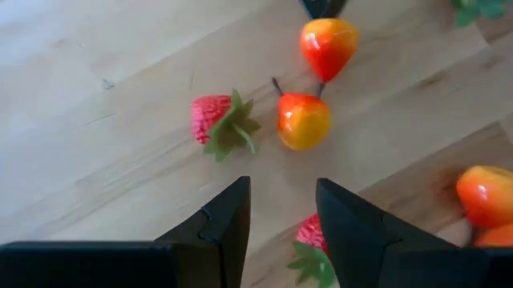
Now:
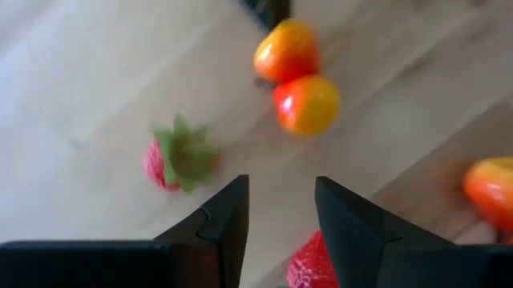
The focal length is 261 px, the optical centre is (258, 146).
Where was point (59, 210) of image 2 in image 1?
[77, 146]
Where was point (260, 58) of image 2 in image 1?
[305, 40]
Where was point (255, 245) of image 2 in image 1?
[266, 210]
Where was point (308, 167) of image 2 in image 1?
[326, 148]
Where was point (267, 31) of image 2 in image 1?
[312, 22]
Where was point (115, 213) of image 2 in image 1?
[135, 158]
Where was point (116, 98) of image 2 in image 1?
[158, 50]
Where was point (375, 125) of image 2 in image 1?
[390, 122]
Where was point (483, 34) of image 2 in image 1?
[489, 66]
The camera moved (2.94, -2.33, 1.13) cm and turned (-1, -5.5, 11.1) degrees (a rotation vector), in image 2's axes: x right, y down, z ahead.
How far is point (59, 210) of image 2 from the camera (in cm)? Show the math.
In image 1: (77, 146)
Lens distortion: small
Without the rotation = (77, 146) rotated by (1, 5.5, -11.1) degrees = (115, 172)
Disparity in x = 115 - 59 = 56 px
Pixels from centre = 115 - 258 = -143 px
Depth = (focal length · move right - pixels from centre · move ahead) / disparity = (261 · 2.94 - (-143) · 1.13) / 56 = (767.34 - (-161.59)) / 56 = 928.93 / 56 = 16.6 cm
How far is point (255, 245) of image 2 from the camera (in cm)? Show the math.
In image 1: (266, 210)
Lens distortion: small
Without the rotation = (266, 210) rotated by (1, 5.5, -11.1) degrees = (303, 201)
Disparity in x = 303 - 255 = 48 px
Pixels from centre = 303 - 258 = 45 px
Depth = (focal length · move right - pixels from centre · move ahead) / disparity = (261 · 2.94 - 45 · 1.13) / 48 = (767.34 - 50.85) / 48 = 716.49 / 48 = 14.9 cm
